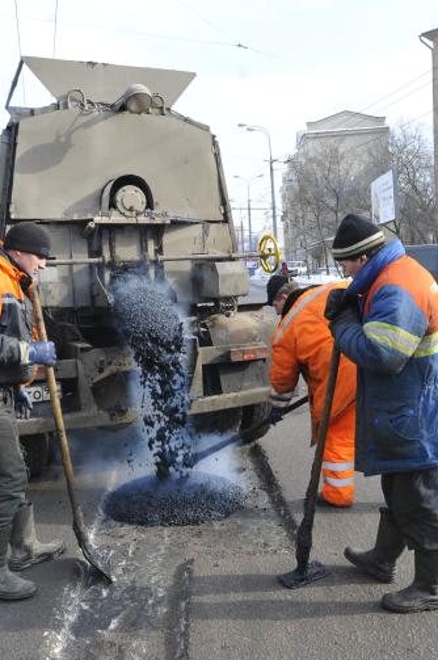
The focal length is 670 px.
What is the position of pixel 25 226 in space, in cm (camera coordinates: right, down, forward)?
(-95, -51, 331)

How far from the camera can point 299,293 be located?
4.53 m

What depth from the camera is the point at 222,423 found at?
5.43m

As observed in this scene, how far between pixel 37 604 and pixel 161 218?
10.4 ft

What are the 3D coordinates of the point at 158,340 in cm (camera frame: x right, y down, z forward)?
(-42, 7, 459)

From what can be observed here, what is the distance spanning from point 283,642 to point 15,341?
70.7 inches

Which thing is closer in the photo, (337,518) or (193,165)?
(337,518)

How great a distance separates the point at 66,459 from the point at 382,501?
2128 millimetres

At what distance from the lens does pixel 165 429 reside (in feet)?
15.4

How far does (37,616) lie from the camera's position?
3.01 metres

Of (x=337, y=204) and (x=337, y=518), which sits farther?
(x=337, y=204)

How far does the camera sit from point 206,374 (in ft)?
16.9

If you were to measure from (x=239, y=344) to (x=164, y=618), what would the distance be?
250 cm

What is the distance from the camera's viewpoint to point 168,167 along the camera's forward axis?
5856mm

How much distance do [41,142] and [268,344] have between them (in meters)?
2.42

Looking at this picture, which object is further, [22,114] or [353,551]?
[22,114]

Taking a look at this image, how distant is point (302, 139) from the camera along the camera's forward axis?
64709 mm

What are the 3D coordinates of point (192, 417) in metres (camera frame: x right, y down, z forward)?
(-0.20, 0.66, 5.00)

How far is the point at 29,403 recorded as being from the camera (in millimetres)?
3723

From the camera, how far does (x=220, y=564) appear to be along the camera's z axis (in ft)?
11.5

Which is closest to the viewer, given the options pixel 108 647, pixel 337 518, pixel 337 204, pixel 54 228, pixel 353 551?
pixel 108 647

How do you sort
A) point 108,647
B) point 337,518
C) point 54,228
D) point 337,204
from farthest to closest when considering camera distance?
point 337,204
point 54,228
point 337,518
point 108,647

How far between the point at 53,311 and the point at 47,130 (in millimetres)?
1479
